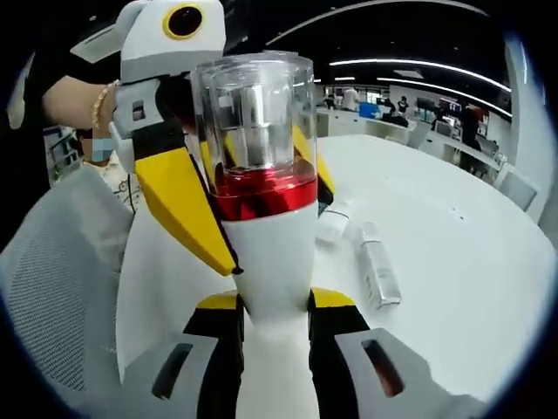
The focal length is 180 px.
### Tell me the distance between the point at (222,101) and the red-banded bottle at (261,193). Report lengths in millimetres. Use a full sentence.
From the point at (222,101) to the red-banded bottle at (261,193) it is 33mm.

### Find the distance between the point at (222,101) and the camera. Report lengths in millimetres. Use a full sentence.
The camera is separated from the point at (222,101) by 49mm.

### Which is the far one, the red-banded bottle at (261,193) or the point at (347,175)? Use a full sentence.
From the camera's viewpoint, the farther of the red-banded bottle at (261,193) and the point at (347,175) is the point at (347,175).

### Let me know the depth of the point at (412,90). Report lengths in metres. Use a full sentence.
Looking through the camera, the point at (412,90) is about 3.220m away.

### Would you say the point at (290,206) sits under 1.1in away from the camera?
no

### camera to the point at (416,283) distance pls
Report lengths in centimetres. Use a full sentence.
Along the camera's viewing axis, the point at (416,283) is 16.1cm out.

